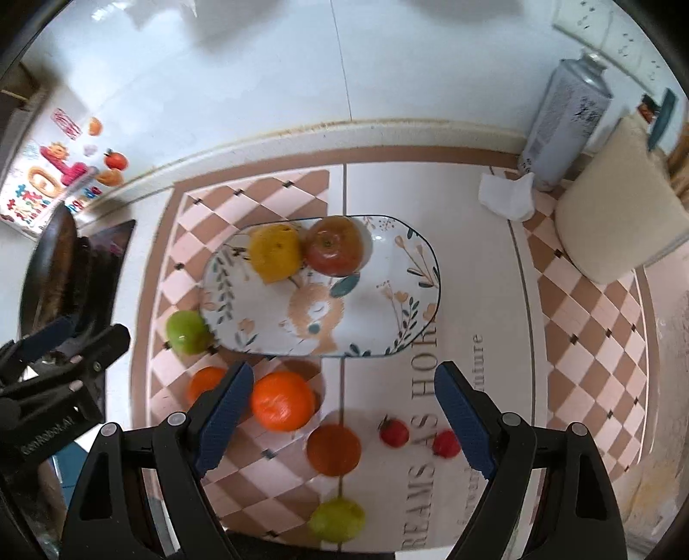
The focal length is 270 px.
Q1. How much distance separates the camera from pixel <515, 242>?
A1. 29.2 centimetres

Q2. For pixel <142, 190> and pixel <144, 384>, whose distance to the camera is larger?
A2. pixel <142, 190>

Q3. Depth to pixel <157, 332>, please.
A3. 32.1 centimetres

Q4. camera to pixel <517, 254> distance pls
A4. 28.7 centimetres

Q5. Is pixel <359, 198> further away from the camera than pixel <379, 323>?
A5. yep

Q6. How far would I have to move to get from pixel <359, 198> to pixel <144, 384> in a straight line?
A6. 41.7 centimetres

Q7. distance from pixel <379, 323> to pixel <142, 190>?
A7. 53.2 centimetres

